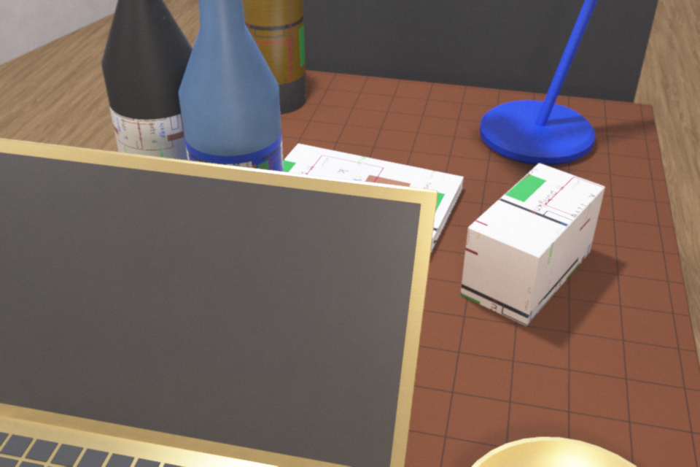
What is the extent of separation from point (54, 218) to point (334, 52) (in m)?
0.79

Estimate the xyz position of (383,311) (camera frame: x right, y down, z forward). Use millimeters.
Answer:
(22, 50, 504)

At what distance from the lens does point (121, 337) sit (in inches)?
21.29

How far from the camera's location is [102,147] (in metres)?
2.48

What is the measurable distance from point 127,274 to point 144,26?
201mm

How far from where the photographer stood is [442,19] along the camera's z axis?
1185mm

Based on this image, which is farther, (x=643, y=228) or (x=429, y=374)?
(x=643, y=228)

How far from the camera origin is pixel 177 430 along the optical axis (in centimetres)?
54.1

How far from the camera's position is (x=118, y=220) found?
531 millimetres

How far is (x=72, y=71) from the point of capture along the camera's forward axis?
292.5cm

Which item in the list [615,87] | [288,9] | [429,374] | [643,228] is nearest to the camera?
[429,374]

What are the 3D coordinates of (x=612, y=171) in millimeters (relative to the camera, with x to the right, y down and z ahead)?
(285, -67, 855)

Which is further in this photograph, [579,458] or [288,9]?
[288,9]

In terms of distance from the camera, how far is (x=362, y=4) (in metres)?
1.20

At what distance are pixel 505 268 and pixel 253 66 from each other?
0.845ft

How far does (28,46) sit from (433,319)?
284.6 centimetres

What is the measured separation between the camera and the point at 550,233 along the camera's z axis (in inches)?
25.15
